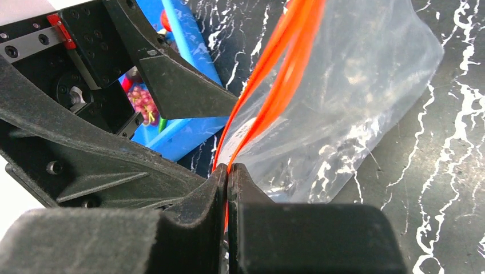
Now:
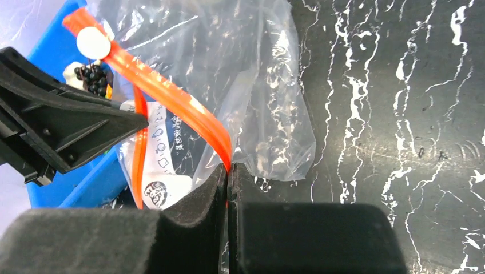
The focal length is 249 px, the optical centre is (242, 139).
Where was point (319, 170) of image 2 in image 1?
[394, 192]
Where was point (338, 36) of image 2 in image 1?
[457, 28]
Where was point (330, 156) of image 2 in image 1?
[413, 179]
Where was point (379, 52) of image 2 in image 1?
out of view
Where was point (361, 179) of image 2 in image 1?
[452, 216]
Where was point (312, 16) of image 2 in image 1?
[423, 0]
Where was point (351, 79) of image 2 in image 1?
[464, 87]
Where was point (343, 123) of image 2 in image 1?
[439, 142]
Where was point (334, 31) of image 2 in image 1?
[451, 21]
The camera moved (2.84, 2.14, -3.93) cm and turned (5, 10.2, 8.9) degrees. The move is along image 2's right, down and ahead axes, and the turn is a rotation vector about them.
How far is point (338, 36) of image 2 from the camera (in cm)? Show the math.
In image 1: (457, 28)
Lens distortion: small
Corrected for the turn = (457, 28) rotated by (-5, -10.2, -8.9) degrees = (369, 40)
Parallax in x = 369 − 338 = 31 px
Pixels from centre = 369 − 242 = 127 px
Depth = (focal length × move right − pixels from centre × move ahead) ÷ parallax = (249 × 2.84 − 127 × (-3.93)) ÷ 31 = (707.16 − (-499.11)) ÷ 31 = 1206.27 ÷ 31 = 38.9 cm
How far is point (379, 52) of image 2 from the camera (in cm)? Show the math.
In image 1: out of view, so can't triangulate
Depth by eye ≈ 35.2 cm
